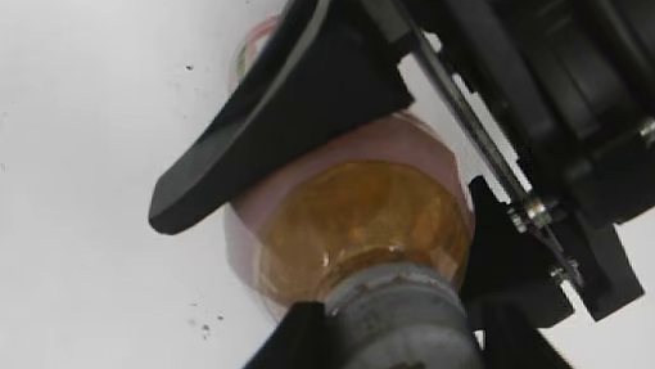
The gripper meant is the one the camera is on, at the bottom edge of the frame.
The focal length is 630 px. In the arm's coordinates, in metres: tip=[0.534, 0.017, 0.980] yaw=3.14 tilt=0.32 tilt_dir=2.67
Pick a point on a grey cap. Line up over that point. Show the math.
Grey cap: at (403, 367)
Spot straight below the gripper: (407, 354)
Error right in the picture ≈ -0.004 m
Error up in the picture ≈ 0.010 m (as if seen from straight overhead; perspective puts the point's pixel below the landing spot)
Picture right, in the arm's axes = (cos(yaw), sin(yaw)) = (cos(3.14), sin(3.14)) = (-1.000, 0.002)
Picture up, in the arm's axes = (-sin(yaw), cos(yaw)) = (-0.002, -1.000)
Move = error right × picture right + error up × picture up = -0.004 × (-1.000, 0.002) + 0.010 × (-0.002, -1.000) = (0.004, -0.010) m
Target = tip + move = (0.534, 0.017) + (0.004, -0.010) = (0.538, 0.007) m
Length of the move = √(0.004² + (-0.010)²) = 0.011 m
Lined up to begin with (within 0.02 m)? 0.011 < 0.02, so yes
